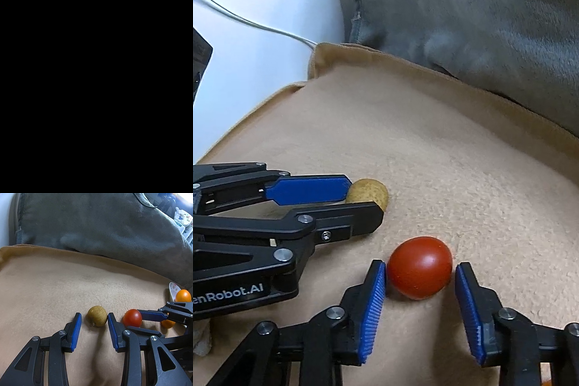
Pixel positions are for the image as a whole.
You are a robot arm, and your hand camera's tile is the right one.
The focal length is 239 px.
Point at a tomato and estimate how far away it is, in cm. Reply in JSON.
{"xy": [419, 267], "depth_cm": 10.5}
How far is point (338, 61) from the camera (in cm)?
24.4
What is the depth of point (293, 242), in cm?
8.7
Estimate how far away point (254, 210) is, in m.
0.163
